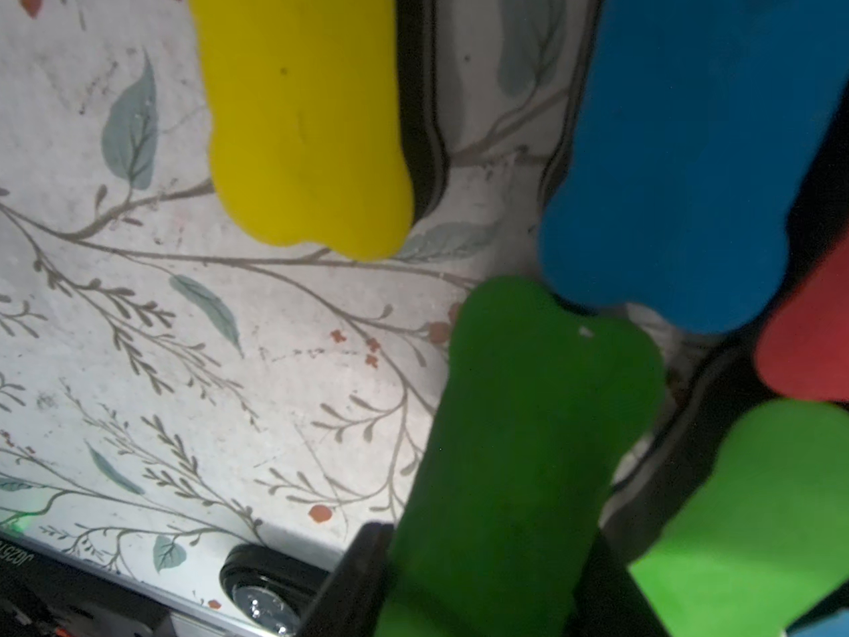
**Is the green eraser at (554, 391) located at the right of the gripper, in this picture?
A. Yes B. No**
A

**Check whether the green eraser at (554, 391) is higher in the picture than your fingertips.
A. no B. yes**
B

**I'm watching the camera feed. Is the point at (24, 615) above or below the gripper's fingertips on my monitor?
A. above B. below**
B

